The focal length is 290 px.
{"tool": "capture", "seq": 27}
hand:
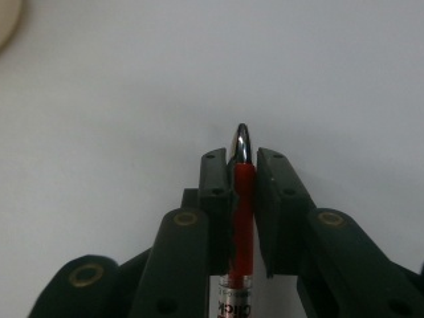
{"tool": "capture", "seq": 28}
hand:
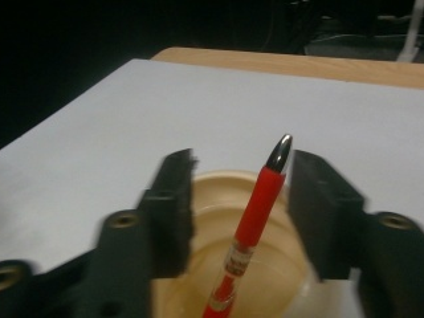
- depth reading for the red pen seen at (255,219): 11.1 centimeters
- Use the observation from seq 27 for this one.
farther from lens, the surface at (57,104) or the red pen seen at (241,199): the surface at (57,104)
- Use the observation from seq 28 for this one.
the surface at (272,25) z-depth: 141.6 centimeters
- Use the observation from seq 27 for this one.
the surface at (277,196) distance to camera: 7.5 centimeters
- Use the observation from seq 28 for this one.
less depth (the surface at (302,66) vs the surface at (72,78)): the surface at (302,66)
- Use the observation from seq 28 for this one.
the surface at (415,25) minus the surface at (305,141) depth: 106.5 centimeters
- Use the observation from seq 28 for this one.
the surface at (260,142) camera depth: 31.1 centimeters
